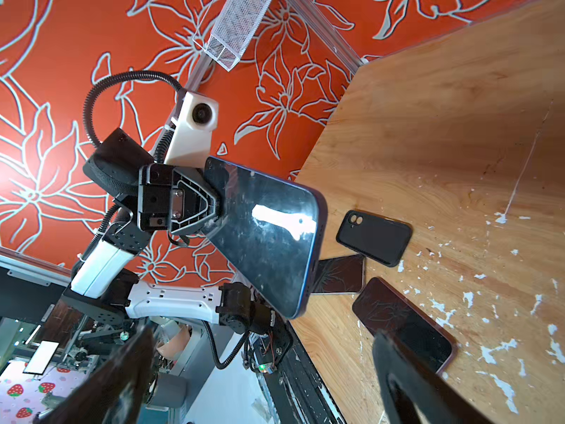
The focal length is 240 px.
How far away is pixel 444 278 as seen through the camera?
1.170ft

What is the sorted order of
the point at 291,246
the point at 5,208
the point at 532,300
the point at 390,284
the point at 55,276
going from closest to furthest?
the point at 291,246 → the point at 532,300 → the point at 390,284 → the point at 5,208 → the point at 55,276

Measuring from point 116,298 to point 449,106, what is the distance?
2.401 ft

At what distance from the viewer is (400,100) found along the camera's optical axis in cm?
58.4

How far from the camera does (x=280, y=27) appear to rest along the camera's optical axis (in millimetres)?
730

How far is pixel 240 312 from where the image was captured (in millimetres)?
514

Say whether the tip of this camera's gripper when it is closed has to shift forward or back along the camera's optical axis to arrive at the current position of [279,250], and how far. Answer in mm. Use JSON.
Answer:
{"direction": "forward", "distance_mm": 43}

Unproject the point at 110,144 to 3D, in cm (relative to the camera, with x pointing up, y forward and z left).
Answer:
(7.4, 26.0, 20.2)

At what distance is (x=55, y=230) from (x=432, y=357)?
901 mm

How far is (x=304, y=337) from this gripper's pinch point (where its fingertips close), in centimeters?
45.0

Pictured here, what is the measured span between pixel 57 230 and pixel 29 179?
0.145 m

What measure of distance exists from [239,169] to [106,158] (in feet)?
0.636

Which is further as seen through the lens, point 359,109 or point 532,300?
point 359,109

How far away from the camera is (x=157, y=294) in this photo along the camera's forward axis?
0.480 meters

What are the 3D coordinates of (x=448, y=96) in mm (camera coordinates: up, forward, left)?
(210, 483, -320)

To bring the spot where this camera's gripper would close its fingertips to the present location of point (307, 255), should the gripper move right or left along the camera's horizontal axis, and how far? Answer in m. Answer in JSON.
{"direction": "right", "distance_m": 0.021}

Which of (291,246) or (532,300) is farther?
(532,300)

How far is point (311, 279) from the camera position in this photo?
12.5 centimetres

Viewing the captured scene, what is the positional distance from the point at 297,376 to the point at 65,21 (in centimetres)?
92.6

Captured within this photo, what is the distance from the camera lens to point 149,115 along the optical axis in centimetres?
64.8

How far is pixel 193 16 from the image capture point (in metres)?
0.629

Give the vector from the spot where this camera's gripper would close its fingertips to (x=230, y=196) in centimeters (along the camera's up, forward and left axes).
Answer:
(6.0, 8.8, 3.2)

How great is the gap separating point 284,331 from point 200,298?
201mm

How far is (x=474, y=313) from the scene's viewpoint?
0.316 m

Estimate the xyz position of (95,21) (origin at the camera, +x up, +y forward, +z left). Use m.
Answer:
(0.450, 0.549, 0.472)

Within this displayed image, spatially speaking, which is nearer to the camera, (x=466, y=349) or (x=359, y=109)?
(x=466, y=349)

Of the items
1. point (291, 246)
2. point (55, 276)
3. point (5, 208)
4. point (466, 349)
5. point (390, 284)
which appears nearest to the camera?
point (291, 246)
